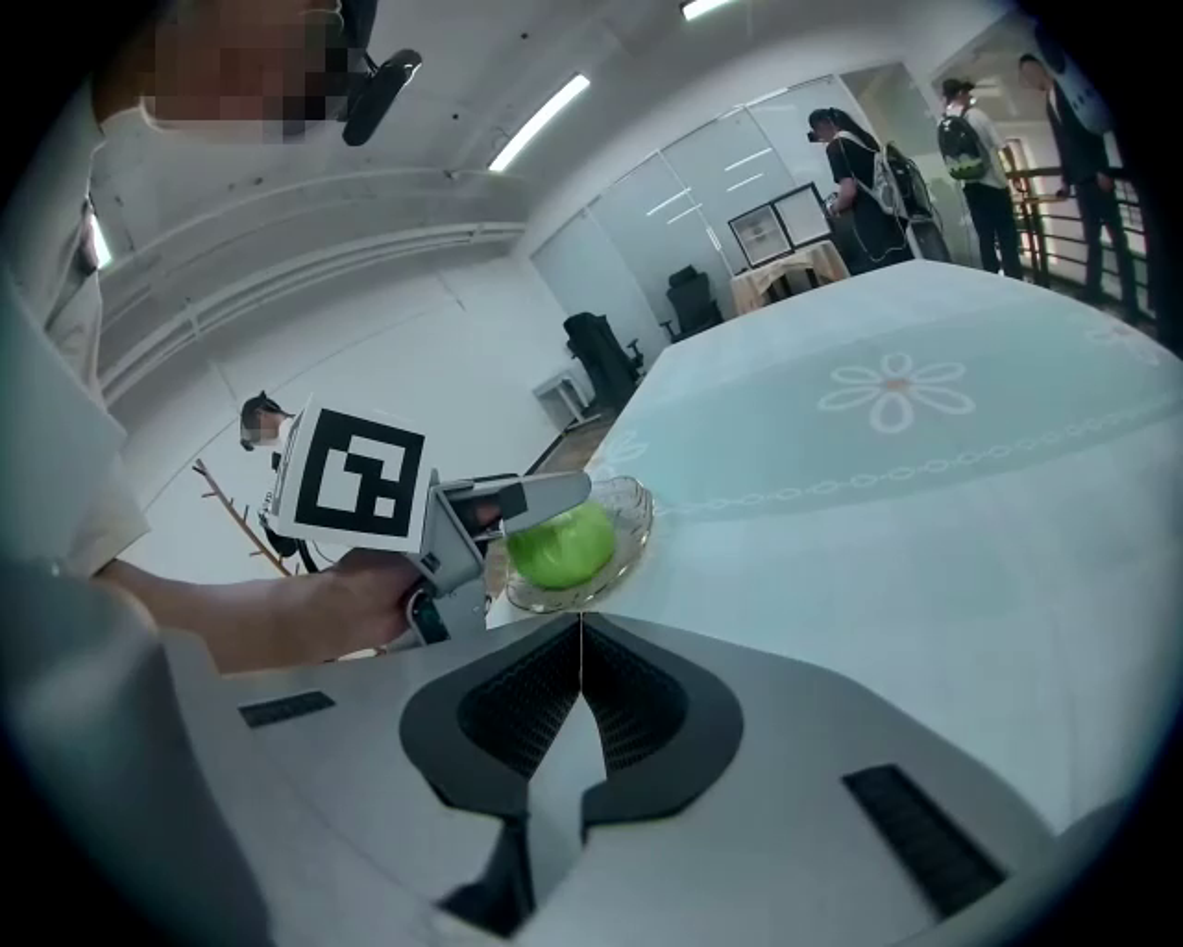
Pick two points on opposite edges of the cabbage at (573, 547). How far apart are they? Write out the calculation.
Physical span: about 8.5 cm
Edge pixels: (516, 571), (613, 531)
Span in pixels = sqrt((613 - 516)^2 + (571 - 531)^2) = 105 px
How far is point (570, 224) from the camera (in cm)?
284.8
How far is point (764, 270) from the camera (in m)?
1.771
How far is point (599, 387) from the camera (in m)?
2.822
